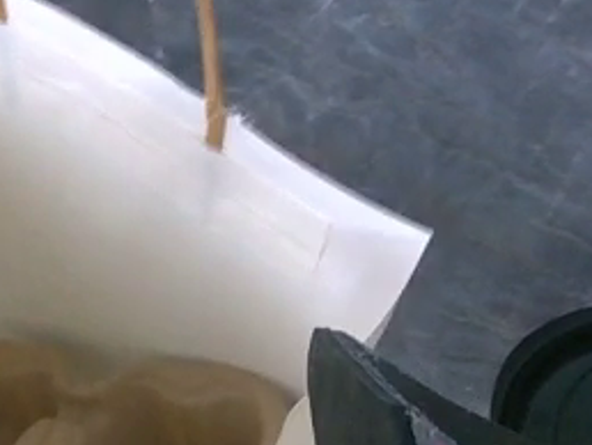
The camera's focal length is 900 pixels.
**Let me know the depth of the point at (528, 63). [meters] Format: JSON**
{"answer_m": 0.430}

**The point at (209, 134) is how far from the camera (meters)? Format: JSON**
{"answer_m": 0.245}

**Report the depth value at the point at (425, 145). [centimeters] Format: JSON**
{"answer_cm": 43.6}

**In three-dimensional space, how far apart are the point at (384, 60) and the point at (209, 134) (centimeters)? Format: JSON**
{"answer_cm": 21.2}

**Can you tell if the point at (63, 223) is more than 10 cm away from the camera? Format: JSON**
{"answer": true}

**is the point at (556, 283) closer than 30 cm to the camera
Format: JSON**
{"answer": false}

